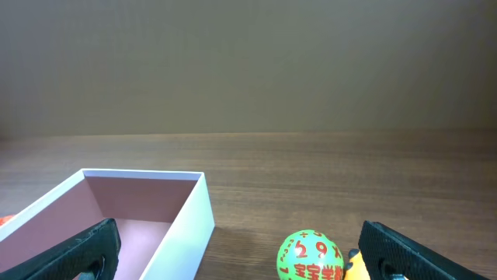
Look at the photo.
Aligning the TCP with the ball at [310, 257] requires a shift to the right.
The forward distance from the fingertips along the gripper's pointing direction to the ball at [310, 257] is 91 millimeters.
